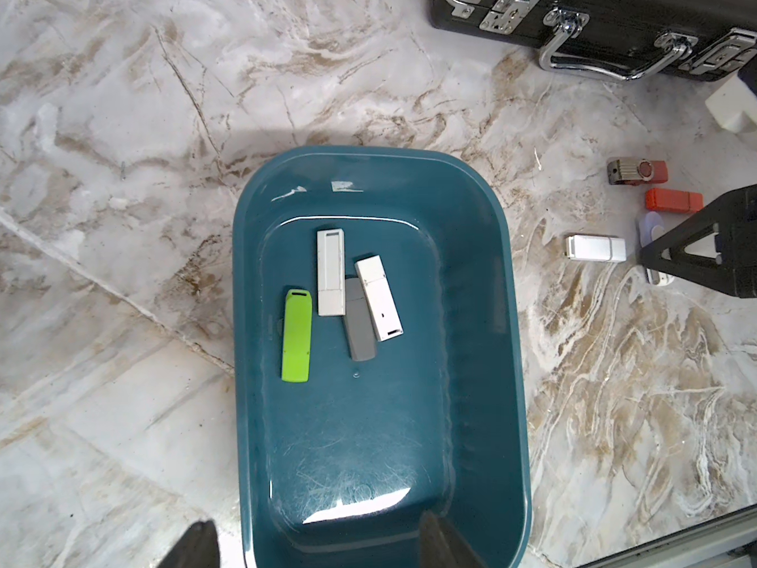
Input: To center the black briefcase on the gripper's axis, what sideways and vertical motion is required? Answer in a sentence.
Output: The move is 8.8 inches right and 5.8 inches up.
